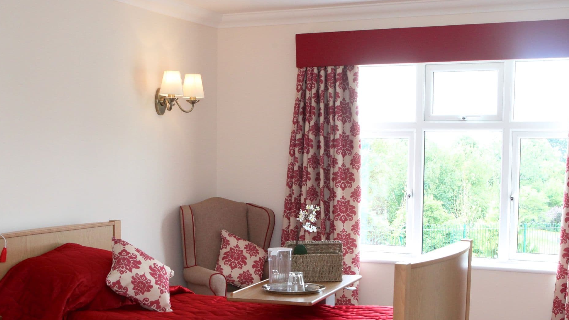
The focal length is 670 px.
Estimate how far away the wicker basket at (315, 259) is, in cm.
334.4
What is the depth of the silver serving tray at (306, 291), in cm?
305.7
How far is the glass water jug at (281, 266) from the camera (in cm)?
312.5
